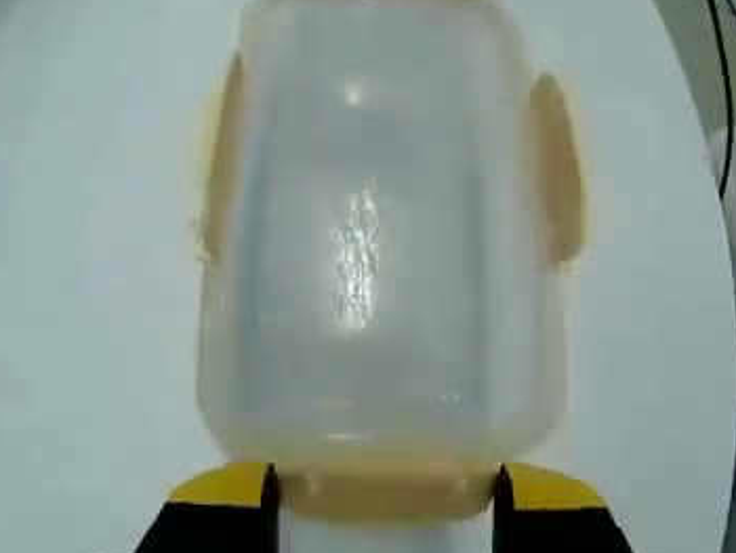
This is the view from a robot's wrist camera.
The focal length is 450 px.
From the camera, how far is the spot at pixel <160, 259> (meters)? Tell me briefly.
0.191 metres.
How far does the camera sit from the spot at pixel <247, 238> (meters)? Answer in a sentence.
The depth is 0.182 metres.
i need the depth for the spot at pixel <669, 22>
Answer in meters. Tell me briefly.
Close to 1.215 metres.
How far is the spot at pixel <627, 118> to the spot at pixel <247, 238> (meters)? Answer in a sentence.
I'd say 0.227 metres.
